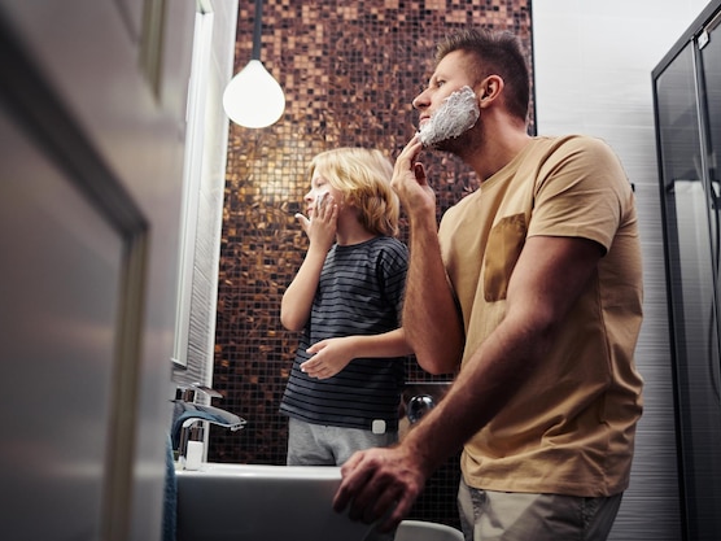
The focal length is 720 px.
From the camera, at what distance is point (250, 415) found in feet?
7.15

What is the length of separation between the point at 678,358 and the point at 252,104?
4.95 ft

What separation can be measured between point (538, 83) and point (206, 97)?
1124mm

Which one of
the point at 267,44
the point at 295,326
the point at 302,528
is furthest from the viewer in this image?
the point at 267,44

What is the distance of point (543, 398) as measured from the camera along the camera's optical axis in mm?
1007

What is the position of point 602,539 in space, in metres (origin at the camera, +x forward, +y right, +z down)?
(0.99, 0.33, 0.37)

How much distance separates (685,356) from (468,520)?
4.46ft

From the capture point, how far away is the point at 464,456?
115cm

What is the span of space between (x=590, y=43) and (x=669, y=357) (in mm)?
1105

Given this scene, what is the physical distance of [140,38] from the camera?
0.48 m

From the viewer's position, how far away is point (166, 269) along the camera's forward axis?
568mm

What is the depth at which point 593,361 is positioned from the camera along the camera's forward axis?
1003mm

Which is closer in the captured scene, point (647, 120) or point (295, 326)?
point (295, 326)

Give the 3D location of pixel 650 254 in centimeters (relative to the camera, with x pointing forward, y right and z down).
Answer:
(235, 95, -5)

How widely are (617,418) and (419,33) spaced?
1.78 meters

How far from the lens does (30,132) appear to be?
31 centimetres

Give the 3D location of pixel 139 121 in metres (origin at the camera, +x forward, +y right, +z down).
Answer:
(0.46, -0.14, -0.10)

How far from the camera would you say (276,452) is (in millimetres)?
2155

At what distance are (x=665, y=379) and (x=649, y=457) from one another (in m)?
0.25

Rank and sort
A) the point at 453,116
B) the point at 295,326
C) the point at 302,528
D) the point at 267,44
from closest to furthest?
the point at 302,528 → the point at 453,116 → the point at 295,326 → the point at 267,44

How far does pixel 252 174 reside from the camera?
2328mm

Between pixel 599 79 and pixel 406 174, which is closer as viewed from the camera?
pixel 406 174

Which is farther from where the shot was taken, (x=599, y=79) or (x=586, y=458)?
(x=599, y=79)
